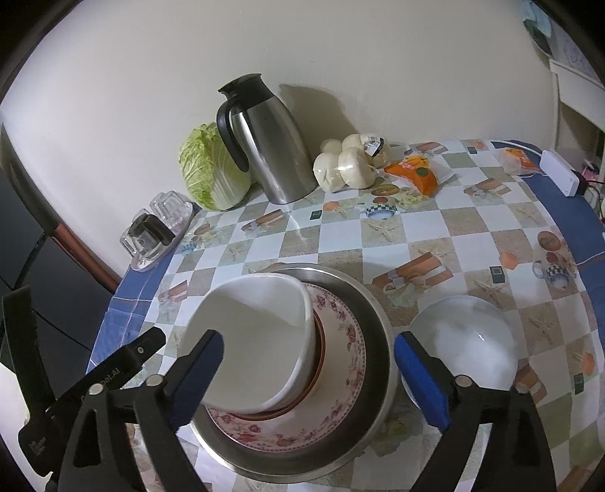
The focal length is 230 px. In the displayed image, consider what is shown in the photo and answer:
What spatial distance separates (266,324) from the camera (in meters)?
0.206

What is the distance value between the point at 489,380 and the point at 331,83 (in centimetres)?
55.9

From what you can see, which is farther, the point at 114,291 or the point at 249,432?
the point at 114,291

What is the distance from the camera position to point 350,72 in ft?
1.148

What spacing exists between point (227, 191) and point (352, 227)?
0.300m

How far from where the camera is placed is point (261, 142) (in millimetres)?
380

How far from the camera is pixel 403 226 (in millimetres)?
324

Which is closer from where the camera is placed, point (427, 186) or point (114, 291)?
point (427, 186)

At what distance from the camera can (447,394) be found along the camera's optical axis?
0.060 m

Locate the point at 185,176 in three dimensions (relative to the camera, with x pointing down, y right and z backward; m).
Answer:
(-0.202, -0.270, -0.443)

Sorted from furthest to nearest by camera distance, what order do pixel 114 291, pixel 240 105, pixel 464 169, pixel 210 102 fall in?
1. pixel 114 291
2. pixel 210 102
3. pixel 464 169
4. pixel 240 105

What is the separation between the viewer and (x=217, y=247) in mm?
461

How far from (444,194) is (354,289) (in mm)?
261

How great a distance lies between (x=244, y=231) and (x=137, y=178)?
0.535 meters

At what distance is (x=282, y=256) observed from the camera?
0.373m

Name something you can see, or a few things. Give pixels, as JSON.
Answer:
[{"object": "glass bowl", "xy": [463, 341]}]

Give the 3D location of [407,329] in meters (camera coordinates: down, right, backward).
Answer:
(0.070, 0.112, -0.236)

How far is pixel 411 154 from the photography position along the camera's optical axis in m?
0.430
